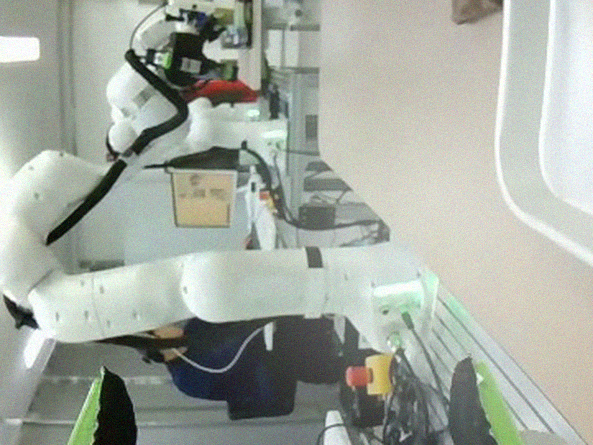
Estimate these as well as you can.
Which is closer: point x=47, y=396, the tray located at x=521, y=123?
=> The tray located at x=521, y=123 is closest.
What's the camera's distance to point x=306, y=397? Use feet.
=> About 13 ft.
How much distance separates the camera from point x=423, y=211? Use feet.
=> Somewhere near 2 ft.
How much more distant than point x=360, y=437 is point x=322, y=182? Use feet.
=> 4 ft.
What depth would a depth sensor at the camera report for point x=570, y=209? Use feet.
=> That's 1 ft.
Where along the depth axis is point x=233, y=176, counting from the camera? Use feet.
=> Close to 11 ft.
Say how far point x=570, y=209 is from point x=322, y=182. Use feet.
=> It's about 7 ft.
